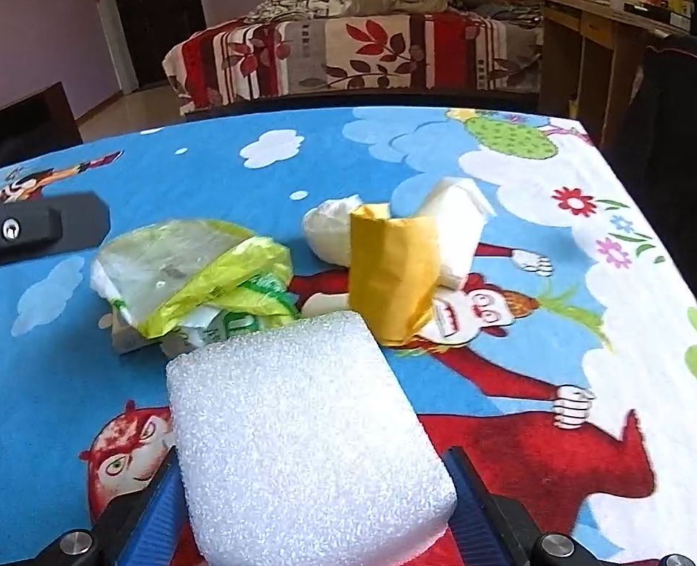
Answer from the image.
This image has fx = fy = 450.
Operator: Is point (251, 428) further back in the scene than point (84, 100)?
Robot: no
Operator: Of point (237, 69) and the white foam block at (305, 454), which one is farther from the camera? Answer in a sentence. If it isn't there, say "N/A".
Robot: The farther one is point (237, 69).
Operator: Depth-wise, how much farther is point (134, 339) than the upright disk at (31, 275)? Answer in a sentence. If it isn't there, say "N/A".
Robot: N/A
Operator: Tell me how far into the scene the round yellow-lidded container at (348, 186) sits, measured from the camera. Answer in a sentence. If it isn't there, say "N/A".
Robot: N/A
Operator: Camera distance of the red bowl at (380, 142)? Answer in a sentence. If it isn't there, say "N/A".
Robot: N/A
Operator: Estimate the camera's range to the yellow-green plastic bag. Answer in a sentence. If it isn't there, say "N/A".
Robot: It's 17.3cm away.
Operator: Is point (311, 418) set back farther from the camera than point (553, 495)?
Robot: no
